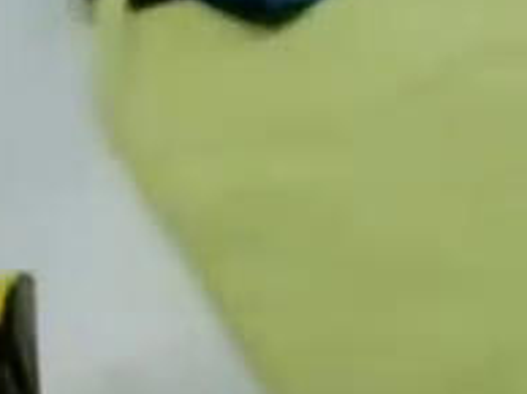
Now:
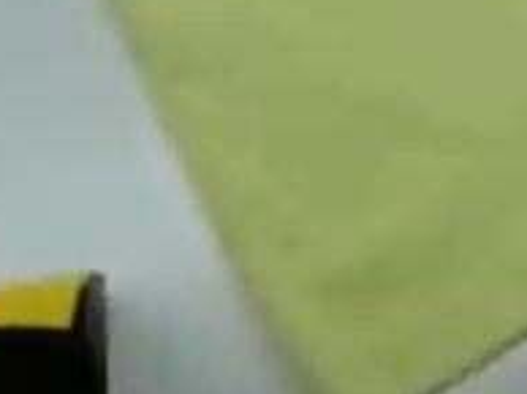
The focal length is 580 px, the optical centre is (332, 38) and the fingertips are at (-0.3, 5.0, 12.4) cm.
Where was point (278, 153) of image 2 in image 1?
[320, 322]
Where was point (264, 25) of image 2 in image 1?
[291, 196]
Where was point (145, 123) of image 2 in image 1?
[190, 308]
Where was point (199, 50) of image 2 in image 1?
[231, 229]
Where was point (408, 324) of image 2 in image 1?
out of view
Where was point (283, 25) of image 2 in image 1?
[310, 193]
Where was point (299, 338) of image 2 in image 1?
out of view
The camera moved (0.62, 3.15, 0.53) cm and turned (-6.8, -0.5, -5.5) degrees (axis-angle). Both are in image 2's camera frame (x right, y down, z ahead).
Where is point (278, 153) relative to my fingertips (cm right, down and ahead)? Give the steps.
In image 1: (320, 322)
Lens distortion: too large to triangulate
Estimated depth ≈ 15.5 cm
Right of the camera = (x - centre x) * depth / focal length = (278 - 332) * 15.5 / 580 = -1.4 cm
Down from the camera = (y - centre y) * depth / focal length = (153 - 38) * 15.5 / 580 = 3.1 cm
Offset = (right, down, depth) - fingertips = (-1.4, 3.1, 15.5) - (-0.3, 5.0, 12.4) = (-1.1, -1.9, 3.1) cm
Is that point where the fingertips would close? no
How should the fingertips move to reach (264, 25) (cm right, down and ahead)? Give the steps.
In image 1: (291, 196)
Lens distortion: small
Corrected for the turn = (291, 196) rotated by (6.8, 0.5, 5.5) degrees = (286, 120)
Disparity in y = 120 - 25 = 95 px
Pixels from centre = 120 - 38 = 82 px
Depth = (focal length * move down - pixels from centre * move ahead) / disparity = (580 * 3.15 - 82 * 0.53) / 95 = (1827 - 43.46) / 95 = 1783.54 / 95 = 18.8 cm
Right of the camera = (x - centre x) * depth / focal length = (264 - 332) * 18.8 / 580 = -2.2 cm
Down from the camera = (y - centre y) * depth / focal length = (25 - 38) * 18.8 / 580 = -0.4 cm
Offset = (right, down, depth) - fingertips = (-2.2, -0.4, 18.8) - (-0.3, 5.0, 12.4) = (-1.9, -5.4, 6.4) cm
Is that point where the fingertips would close? no
